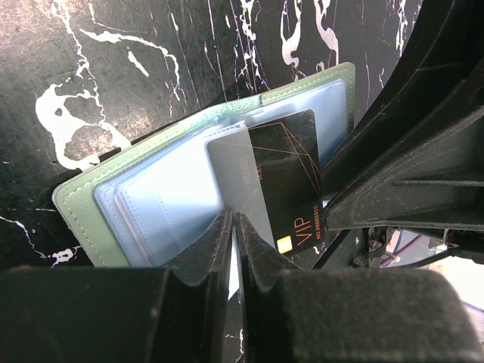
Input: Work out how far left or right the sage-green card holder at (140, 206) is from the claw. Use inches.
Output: Looks like 1.4 in left.
